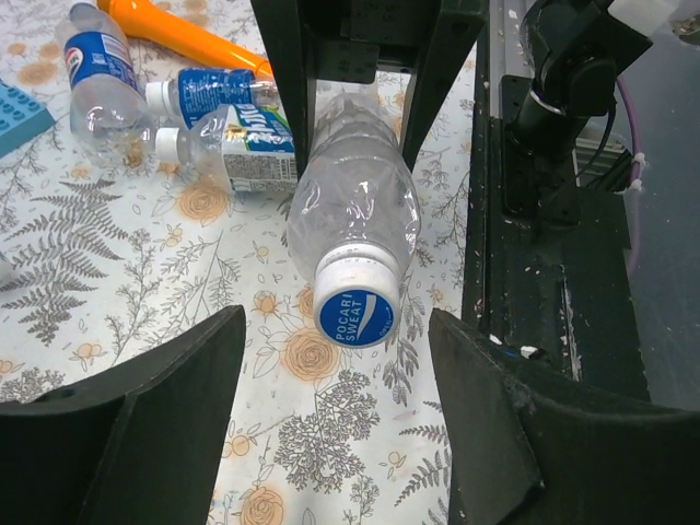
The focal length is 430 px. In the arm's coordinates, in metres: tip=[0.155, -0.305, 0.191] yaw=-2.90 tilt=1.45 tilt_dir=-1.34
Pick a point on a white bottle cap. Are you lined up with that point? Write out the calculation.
White bottle cap: at (356, 289)
Spot straight below the gripper: (337, 318)
Offset right in the image ≈ 0.005 m
Offset up in the image ≈ 0.002 m
Image right, in the arm's axes = (cos(yaw), sin(yaw)) = (cos(-2.90), sin(-2.90)) = (-0.971, -0.239)
Image up, in the arm's axes = (-sin(yaw), cos(yaw)) = (0.239, -0.971)
Move = offset right × image right + offset up × image up = 0.005 × (-0.971, -0.239) + 0.002 × (0.239, -0.971) = (-0.004, -0.003) m
Target = tip + move = (0.155, -0.305) + (-0.004, -0.003) = (0.151, -0.308) m
Length of the move = √((-0.004)² + (-0.003)²) = 0.005 m
Lined up (within 0.02 m)? 0.005 < 0.02, so yes
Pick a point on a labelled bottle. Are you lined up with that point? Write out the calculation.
Labelled bottle: at (242, 142)
Spot straight below the gripper: (337, 318)
Offset right in the image ≈ -0.074 m
Offset up in the image ≈ 0.197 m
Image right, in the arm's axes = (cos(yaw), sin(yaw)) = (cos(-2.90), sin(-2.90)) = (-0.971, -0.239)
Image up, in the arm's axes = (-sin(yaw), cos(yaw)) = (0.239, -0.971)
Move = offset right × image right + offset up × image up = -0.074 × (-0.971, -0.239) + 0.197 × (0.239, -0.971) = (0.119, -0.174) m
Target = tip + move = (0.155, -0.305) + (0.119, -0.174) = (0.274, -0.479) m
Length of the move = √(0.119² + (-0.174)²) = 0.211 m
Lined up (within 0.02 m)? 0.211 ≥ 0.02, so no
